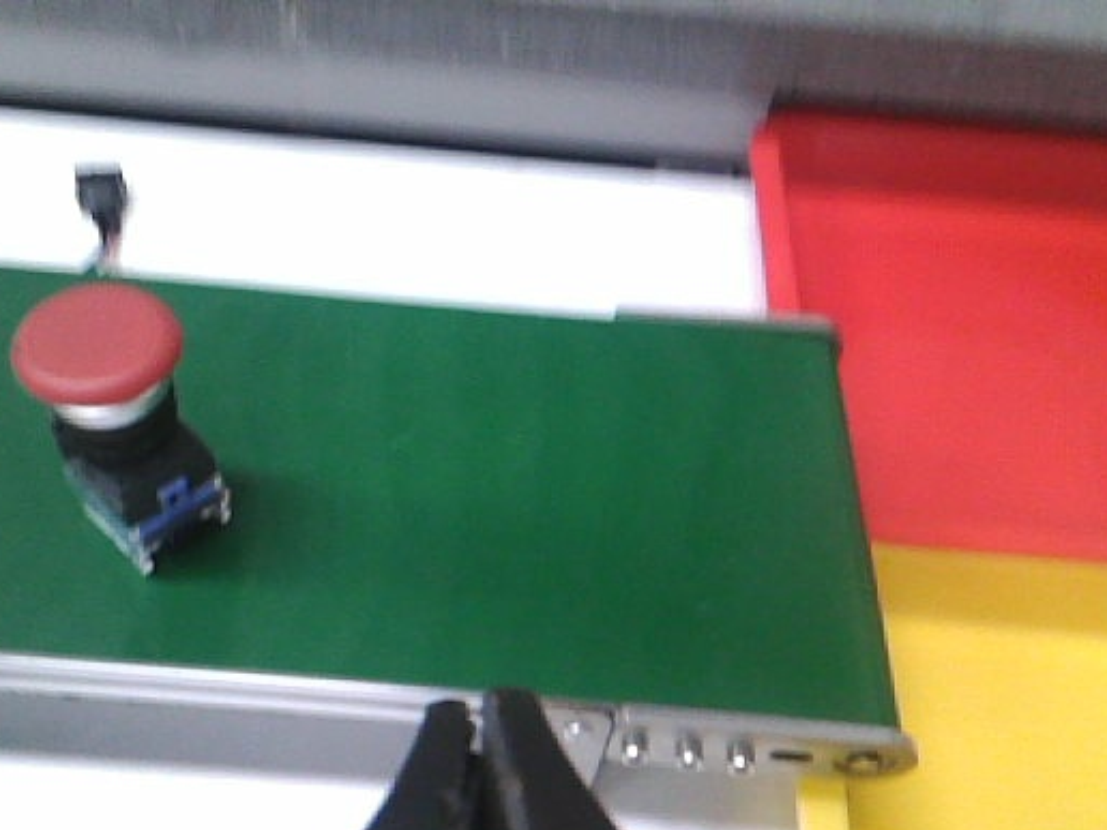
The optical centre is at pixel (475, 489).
> Estimate the offset from the camera to the red button in cm, expressed along x right, y down, z forward.
(-8.7, -3.5, 24.9)
